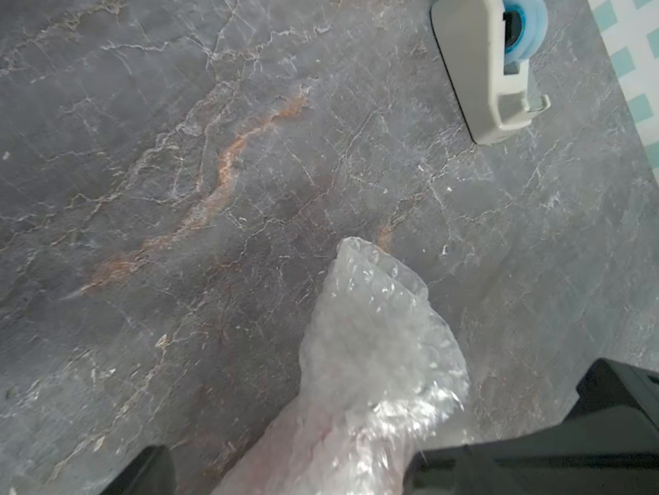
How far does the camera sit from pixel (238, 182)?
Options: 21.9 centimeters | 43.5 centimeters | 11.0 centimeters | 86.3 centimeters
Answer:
21.9 centimeters
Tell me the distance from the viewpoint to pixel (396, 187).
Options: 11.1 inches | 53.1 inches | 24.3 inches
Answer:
11.1 inches
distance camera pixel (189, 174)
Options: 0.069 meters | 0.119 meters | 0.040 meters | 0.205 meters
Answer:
0.205 meters
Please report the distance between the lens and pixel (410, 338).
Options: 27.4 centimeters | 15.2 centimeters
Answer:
15.2 centimeters
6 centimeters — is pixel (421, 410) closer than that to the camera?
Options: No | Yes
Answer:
No
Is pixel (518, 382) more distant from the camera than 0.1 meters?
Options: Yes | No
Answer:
Yes
